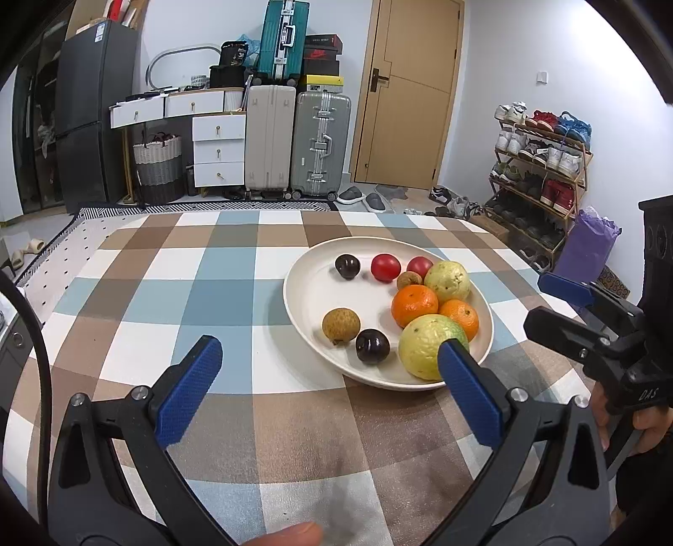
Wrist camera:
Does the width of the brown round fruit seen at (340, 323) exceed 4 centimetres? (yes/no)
No

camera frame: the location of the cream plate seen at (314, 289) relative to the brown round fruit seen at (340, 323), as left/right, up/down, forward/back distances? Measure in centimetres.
left 2.2; up 2.0; forward 5.9

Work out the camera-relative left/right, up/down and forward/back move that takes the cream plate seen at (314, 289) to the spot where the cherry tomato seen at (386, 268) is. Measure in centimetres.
right 7.3; up 2.0; forward 1.5

